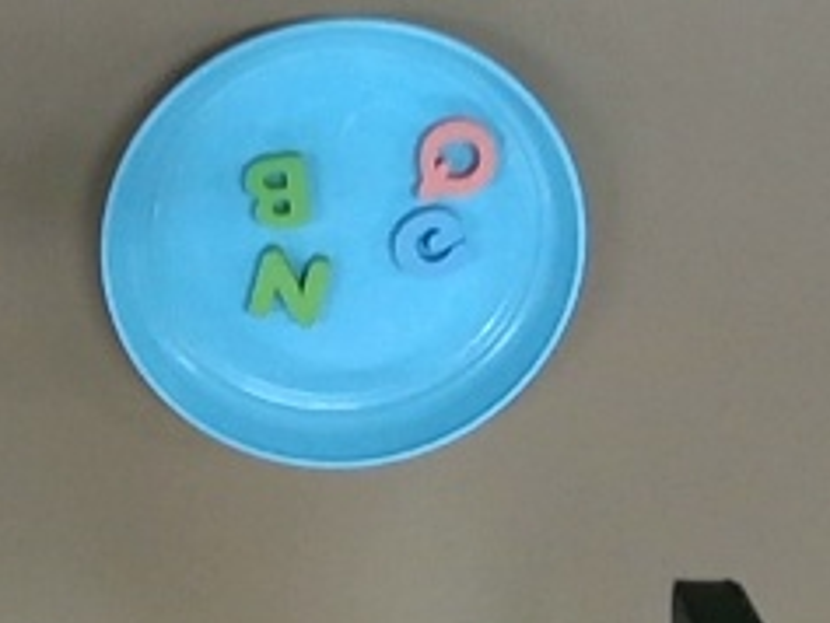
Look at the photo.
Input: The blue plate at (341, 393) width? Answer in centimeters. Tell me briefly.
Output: The true width of the blue plate at (341, 393) is 19.9 cm.
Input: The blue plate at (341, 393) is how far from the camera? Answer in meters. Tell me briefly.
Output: The distance between the lens and the blue plate at (341, 393) is 0.592 m.
